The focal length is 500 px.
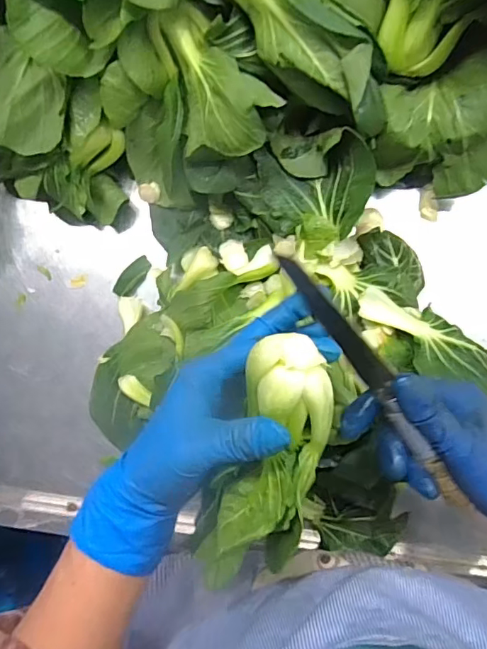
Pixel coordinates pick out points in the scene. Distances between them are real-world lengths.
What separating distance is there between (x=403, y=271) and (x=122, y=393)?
0.279 meters

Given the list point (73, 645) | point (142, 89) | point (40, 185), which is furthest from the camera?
point (40, 185)

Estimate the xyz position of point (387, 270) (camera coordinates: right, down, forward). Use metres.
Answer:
(0.123, -0.047, 0.428)

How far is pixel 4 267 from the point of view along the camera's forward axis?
20.47 inches

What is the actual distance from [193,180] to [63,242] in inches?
6.46

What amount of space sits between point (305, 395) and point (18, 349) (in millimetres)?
376

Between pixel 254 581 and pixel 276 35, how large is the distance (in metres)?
0.407

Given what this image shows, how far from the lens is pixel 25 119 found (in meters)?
0.425

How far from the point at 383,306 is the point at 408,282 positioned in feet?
0.145

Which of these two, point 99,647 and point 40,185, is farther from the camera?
point 40,185

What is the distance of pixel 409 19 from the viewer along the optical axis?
1.179ft

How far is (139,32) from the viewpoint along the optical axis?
1.316ft

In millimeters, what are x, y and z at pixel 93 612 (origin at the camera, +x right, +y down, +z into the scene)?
(-84, 161, 291)

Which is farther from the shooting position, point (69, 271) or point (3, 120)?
point (69, 271)

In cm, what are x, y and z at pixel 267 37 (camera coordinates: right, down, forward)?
(1.8, -21.8, 36.9)

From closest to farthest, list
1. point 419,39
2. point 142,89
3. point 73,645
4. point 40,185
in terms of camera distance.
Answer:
point 73,645, point 419,39, point 142,89, point 40,185

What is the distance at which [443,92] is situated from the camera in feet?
1.283

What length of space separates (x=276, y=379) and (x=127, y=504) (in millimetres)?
119

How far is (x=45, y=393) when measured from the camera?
1.674 ft

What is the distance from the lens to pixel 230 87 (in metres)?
0.385

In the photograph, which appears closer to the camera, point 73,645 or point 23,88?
point 73,645

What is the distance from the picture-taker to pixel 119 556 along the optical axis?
29.3 centimetres

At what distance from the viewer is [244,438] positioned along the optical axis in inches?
9.80
